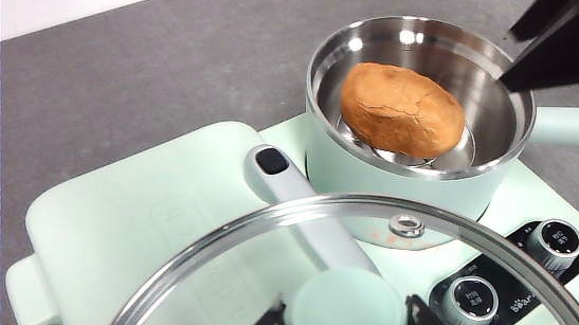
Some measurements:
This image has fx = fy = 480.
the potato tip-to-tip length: 9.3 cm.
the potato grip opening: 6.1 cm.
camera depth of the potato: 32.8 cm.
